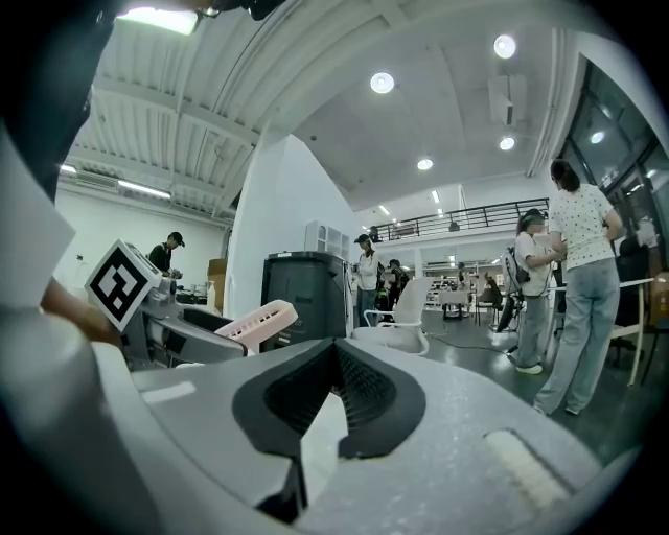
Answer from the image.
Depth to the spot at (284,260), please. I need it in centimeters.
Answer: 108.4 cm
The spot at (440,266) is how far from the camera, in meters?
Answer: 5.068 m
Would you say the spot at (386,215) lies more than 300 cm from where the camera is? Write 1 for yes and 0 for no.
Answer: 1
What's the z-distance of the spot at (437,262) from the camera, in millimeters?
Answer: 5208 mm
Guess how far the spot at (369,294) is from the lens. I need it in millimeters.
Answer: 2161 mm
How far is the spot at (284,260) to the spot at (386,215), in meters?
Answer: 6.868 m
